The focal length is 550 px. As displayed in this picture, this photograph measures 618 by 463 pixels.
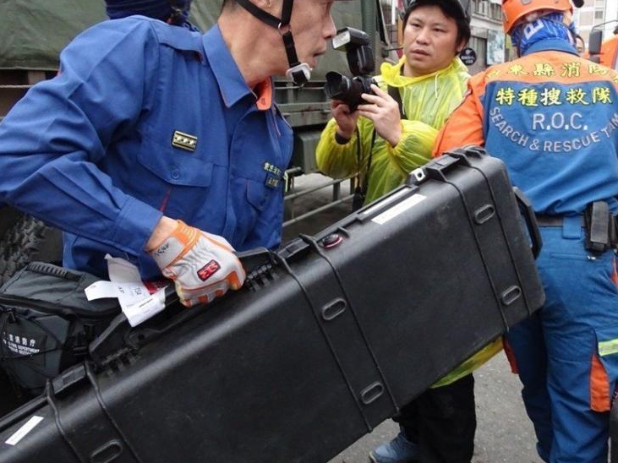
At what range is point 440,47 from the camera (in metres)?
2.25

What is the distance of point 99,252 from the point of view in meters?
1.39

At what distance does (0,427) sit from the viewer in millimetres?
1194

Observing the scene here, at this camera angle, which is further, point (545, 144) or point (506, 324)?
point (545, 144)

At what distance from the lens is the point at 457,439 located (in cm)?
217

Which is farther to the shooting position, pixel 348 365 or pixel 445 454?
pixel 445 454

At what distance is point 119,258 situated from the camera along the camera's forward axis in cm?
134

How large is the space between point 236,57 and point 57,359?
0.84 m

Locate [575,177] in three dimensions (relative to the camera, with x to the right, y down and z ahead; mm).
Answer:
(877, -179, 1776)

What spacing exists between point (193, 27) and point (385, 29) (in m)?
4.86

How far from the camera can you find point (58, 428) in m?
1.14

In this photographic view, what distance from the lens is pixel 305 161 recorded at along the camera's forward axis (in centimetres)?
489

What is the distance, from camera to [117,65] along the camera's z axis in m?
1.22

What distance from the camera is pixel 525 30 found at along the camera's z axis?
77.2 inches

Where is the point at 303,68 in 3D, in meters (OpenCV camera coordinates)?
(-0.01, -0.42, 1.42)

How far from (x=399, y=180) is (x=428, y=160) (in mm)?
257

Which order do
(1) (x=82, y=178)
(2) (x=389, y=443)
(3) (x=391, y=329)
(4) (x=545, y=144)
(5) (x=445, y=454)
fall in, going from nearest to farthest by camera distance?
(1) (x=82, y=178) → (3) (x=391, y=329) → (4) (x=545, y=144) → (5) (x=445, y=454) → (2) (x=389, y=443)

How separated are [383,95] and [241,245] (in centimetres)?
85

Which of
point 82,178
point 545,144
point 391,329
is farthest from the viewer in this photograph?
point 545,144

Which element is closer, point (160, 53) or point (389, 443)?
point (160, 53)

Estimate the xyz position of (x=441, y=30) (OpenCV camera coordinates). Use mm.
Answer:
(552, -834, 2238)

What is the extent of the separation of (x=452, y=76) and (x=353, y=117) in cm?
54

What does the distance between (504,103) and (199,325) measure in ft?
4.24
